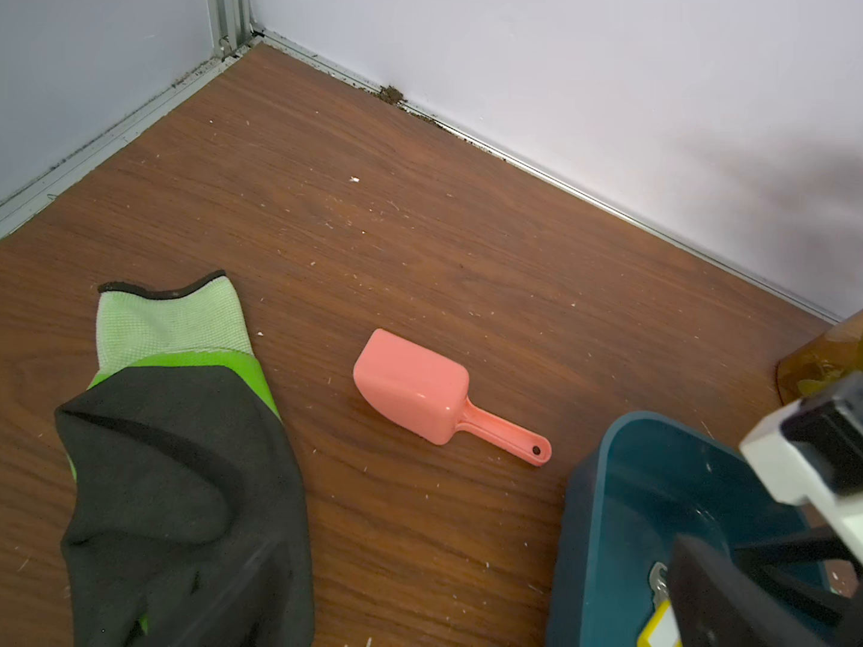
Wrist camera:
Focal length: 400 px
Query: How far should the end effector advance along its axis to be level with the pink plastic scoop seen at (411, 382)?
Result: About 0.157 meters.
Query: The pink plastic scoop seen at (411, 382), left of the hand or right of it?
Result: Left.
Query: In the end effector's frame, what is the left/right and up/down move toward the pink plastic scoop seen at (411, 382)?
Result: Left by 0.039 meters and down by 0.070 meters.
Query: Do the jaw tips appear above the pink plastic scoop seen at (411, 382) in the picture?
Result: No.
